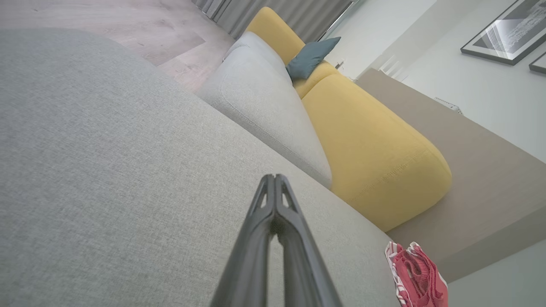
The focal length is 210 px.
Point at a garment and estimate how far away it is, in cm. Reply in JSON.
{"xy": [415, 277], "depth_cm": 42.7}
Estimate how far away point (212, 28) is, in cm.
267.6
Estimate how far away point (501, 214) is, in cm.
65.2
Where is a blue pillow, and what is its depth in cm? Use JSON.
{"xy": [311, 58], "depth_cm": 177.0}
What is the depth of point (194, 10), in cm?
265.9
